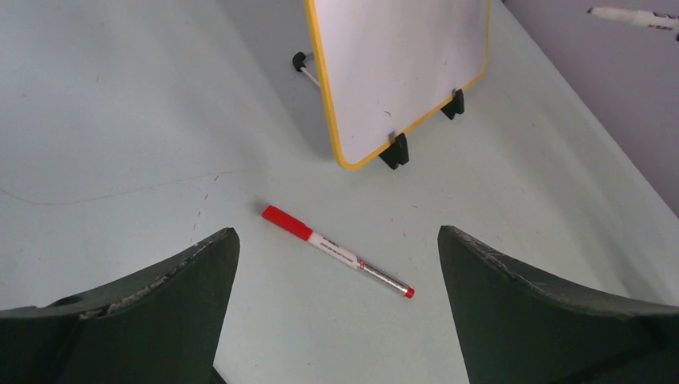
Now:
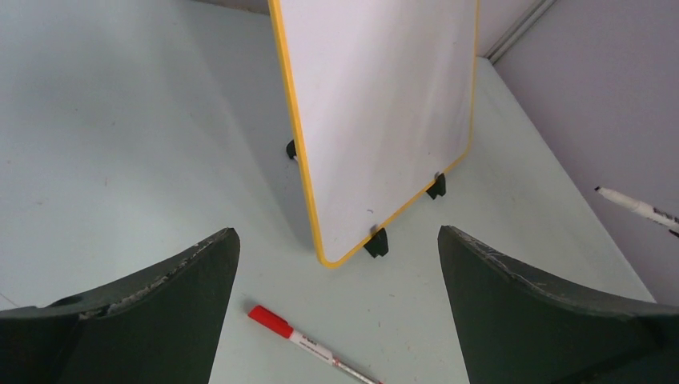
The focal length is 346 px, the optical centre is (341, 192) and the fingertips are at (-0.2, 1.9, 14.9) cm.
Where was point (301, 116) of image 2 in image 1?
out of view
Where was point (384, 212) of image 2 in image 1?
[404, 118]
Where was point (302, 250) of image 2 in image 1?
[317, 158]
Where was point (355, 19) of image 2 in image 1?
out of view
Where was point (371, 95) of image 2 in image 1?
out of view
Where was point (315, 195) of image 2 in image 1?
[332, 91]
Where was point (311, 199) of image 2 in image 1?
[328, 97]
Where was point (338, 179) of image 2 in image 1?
[354, 65]
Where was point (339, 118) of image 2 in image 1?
out of view
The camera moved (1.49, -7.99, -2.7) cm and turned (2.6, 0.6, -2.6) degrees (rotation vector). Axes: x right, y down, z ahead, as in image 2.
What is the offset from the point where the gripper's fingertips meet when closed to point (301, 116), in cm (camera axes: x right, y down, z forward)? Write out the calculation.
In image 1: out of view, so can't triangulate
Depth by eye ≈ 26.7 cm
Right of the camera = (x − centre x) × depth ÷ focal length = (301 − 341) × 26.7 ÷ 346 = -3.1 cm
Down from the camera = (y − centre y) × depth ÷ focal length = (116 − 192) × 26.7 ÷ 346 = -5.9 cm
From the fingertips = (right, down, depth) − fingertips = (-3.1, -5.9, 26.7) − (-0.2, 1.9, 14.9) = (-2.9, -7.8, 11.8) cm
Between the fingers? no
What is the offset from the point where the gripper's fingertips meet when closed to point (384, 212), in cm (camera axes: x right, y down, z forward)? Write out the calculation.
In image 1: (404, 118)
Lens distortion: small
Without the rotation = (404, 118) rotated by (-2.6, -0.6, 2.6) degrees = (403, 137)
Shift in y = 137 − 212 = -75 px
Pixels from centre = 137 − 192 = -55 px
Depth = (focal length × move down − pixels from centre × move ahead) ÷ shift = (346 × (-7.99) − (-55) × (-2.7)) ÷ (-75) = (-2764.54 − 148.5) ÷ (-75) = -2913.04 ÷ (-75) = 38.8 cm
Right of the camera = (x − centre x) × depth ÷ focal length = (384 − 341) × 38.8 ÷ 346 = 4.8 cm
Down from the camera = (y − centre y) × depth ÷ focal length = (212 − 192) × 38.8 ÷ 346 = 2.2 cm
From the fingertips = (right, down, depth) − fingertips = (4.8, 2.2, 38.8) − (-0.2, 1.9, 14.9) = (5.0, 0.3, 23.9) cm
Between the fingers? no
